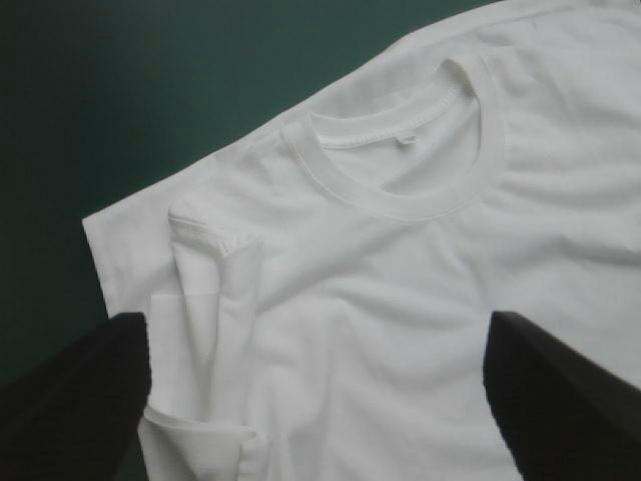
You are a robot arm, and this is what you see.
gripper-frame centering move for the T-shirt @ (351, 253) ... right by 27 mm, down by 86 mm
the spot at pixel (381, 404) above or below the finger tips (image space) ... below
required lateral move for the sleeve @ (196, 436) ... left
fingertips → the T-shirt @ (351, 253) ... 254 mm
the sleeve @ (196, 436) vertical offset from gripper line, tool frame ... down by 162 mm
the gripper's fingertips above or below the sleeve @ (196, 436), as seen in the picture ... above
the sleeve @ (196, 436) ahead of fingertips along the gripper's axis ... 137 mm
